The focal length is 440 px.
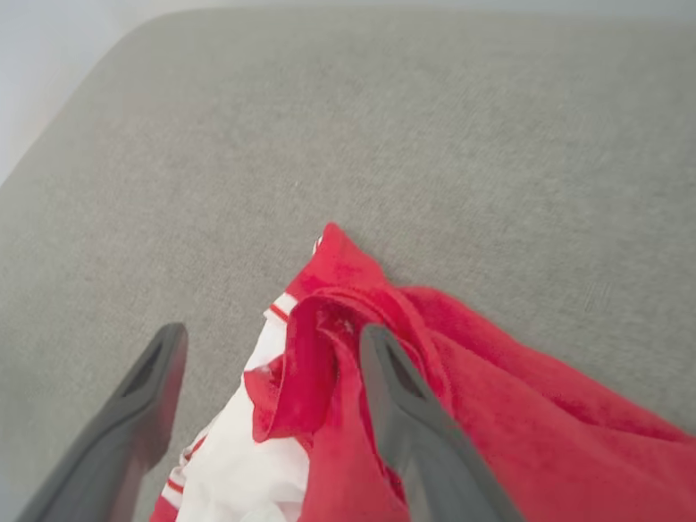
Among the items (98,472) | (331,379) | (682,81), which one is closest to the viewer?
(98,472)

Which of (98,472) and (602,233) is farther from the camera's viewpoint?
(602,233)

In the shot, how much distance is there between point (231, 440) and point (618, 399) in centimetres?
17.2

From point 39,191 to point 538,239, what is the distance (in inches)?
18.85

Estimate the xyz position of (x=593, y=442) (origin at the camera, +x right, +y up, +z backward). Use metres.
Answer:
(0.090, -0.068, -0.174)

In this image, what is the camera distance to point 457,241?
25.6cm

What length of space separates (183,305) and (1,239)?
0.30 metres

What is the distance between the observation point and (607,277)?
22.6cm

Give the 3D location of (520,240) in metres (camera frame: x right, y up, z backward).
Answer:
(0.087, 0.010, -0.247)

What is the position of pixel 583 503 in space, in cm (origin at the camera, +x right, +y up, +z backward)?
(8.1, -8.4, -16.0)

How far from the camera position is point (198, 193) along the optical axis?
342mm

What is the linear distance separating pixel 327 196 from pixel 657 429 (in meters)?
0.21

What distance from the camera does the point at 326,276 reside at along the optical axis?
0.755 ft

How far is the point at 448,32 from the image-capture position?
36.1 centimetres

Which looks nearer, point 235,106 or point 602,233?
point 602,233

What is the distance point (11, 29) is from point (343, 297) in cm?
104.1

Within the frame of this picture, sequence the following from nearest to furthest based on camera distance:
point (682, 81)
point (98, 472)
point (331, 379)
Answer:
point (98, 472), point (331, 379), point (682, 81)

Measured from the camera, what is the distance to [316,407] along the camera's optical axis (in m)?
0.18

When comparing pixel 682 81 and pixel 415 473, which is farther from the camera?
pixel 682 81

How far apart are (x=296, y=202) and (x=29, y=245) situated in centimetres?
29.6

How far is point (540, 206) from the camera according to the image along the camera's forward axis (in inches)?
10.00

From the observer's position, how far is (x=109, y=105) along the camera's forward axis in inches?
18.72

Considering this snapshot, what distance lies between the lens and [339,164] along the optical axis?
0.31 meters
